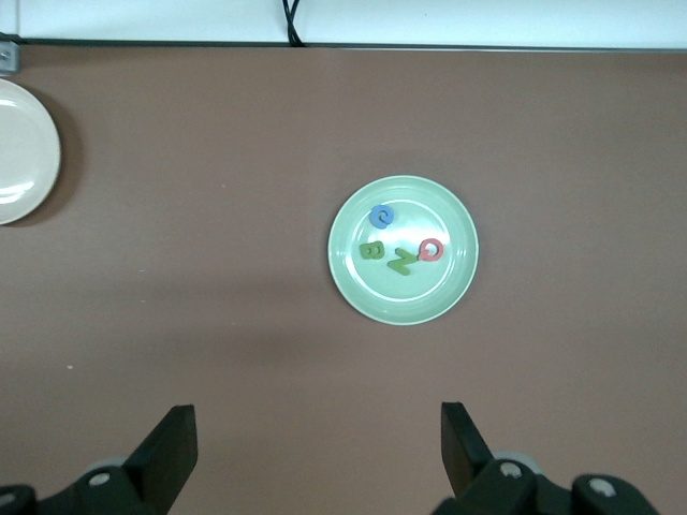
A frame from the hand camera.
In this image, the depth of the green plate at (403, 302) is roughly 56.6 cm.
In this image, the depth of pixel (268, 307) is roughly 57.6 cm.
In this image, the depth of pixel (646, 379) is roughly 57.0 cm.
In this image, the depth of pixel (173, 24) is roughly 57.4 cm.
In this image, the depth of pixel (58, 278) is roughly 57.8 cm.
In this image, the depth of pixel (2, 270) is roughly 57.9 cm.
